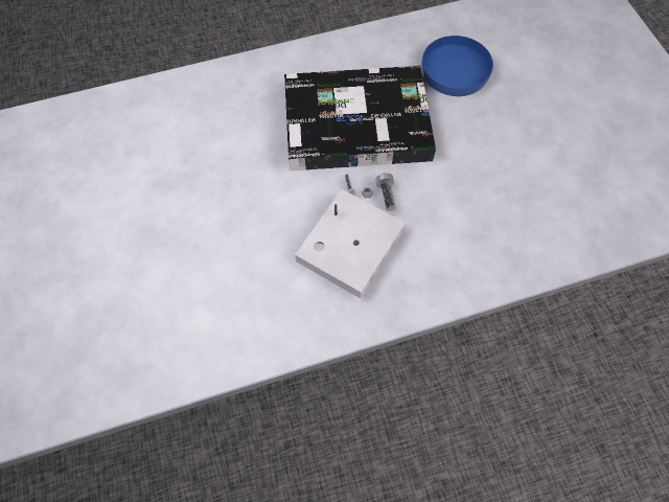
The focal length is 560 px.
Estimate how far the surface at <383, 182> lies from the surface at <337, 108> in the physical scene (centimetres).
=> 16.1 centimeters
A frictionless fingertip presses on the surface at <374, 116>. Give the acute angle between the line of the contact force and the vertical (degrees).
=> 0°
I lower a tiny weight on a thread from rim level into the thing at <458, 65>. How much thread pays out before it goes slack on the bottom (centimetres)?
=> 2.0 centimeters
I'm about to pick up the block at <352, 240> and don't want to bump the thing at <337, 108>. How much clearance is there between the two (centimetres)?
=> 5.8 centimeters
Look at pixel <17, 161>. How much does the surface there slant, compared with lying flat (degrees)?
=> 0°
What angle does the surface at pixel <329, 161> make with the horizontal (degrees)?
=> 89°
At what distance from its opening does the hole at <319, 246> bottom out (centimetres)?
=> 0.7 centimeters
